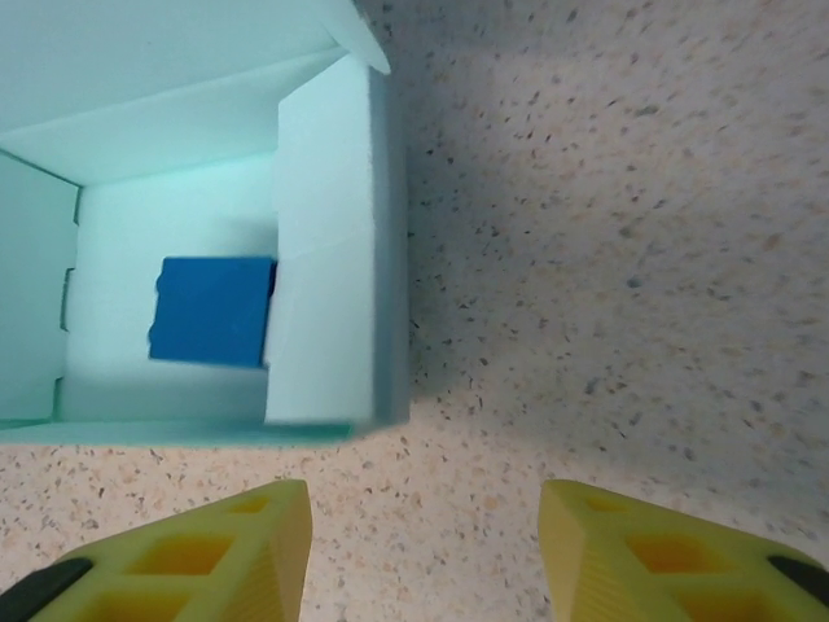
Horizontal move in the image needed to bring the block located at 210,312 to the box located at 340,248: right.
Gripper direction (vertical, image) to get closer to the box located at 340,248: up.
